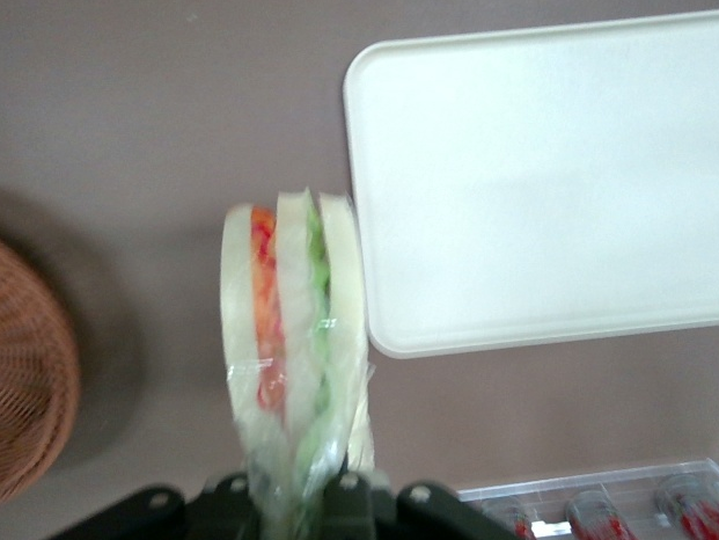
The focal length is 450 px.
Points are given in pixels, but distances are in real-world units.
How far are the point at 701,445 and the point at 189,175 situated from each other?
576mm

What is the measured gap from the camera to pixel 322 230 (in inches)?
5.96

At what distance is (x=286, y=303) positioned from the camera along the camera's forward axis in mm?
135

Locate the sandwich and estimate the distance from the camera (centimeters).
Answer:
(295, 376), 12.6 centimeters

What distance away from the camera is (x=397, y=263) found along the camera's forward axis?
1.329ft

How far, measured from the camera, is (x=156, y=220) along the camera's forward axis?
1.285ft

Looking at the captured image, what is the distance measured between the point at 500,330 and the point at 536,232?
0.10 m

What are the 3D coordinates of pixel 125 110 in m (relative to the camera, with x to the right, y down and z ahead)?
(-0.191, -0.130, 0.369)

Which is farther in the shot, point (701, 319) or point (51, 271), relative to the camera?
point (701, 319)

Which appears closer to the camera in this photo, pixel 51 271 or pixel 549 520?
pixel 51 271

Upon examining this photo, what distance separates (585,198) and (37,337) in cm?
49.9

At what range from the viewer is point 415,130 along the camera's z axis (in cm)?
37.7

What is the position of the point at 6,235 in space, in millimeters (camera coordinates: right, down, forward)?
(-306, -30, 391)

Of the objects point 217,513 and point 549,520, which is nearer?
point 217,513

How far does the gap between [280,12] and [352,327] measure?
12.45 inches

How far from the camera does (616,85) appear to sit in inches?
14.64

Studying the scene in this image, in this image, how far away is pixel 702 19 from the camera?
36.1cm

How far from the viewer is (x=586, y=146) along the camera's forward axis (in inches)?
15.11
